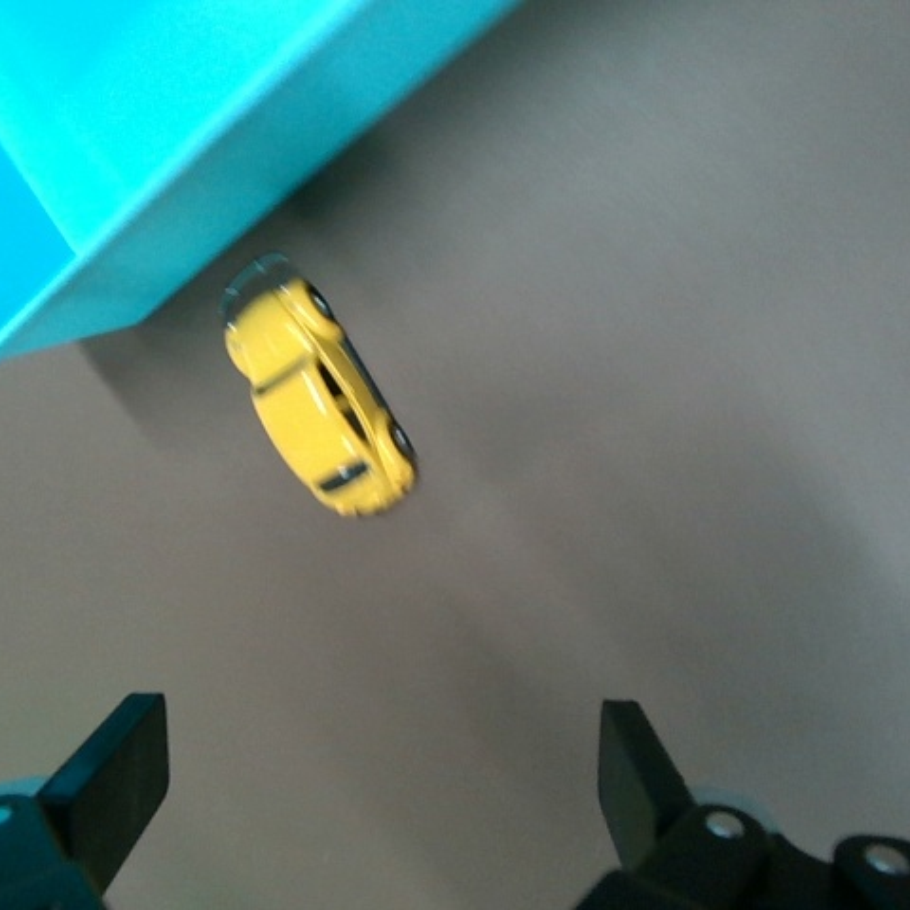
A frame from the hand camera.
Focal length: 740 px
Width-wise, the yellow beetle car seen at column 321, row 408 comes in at 5cm.
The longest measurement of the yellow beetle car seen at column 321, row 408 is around 13cm.
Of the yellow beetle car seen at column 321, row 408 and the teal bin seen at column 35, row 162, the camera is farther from the teal bin.
